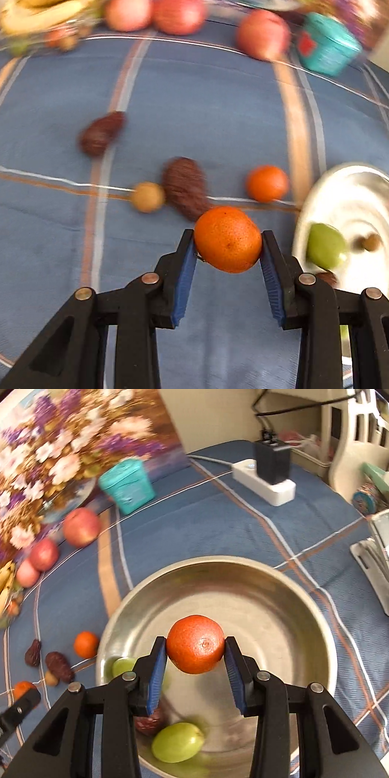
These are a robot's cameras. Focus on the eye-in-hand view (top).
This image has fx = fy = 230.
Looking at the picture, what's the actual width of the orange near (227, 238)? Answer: 3.4 centimetres
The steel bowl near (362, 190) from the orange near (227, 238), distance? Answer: 23.1 centimetres
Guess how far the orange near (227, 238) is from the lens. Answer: 9.7 centimetres
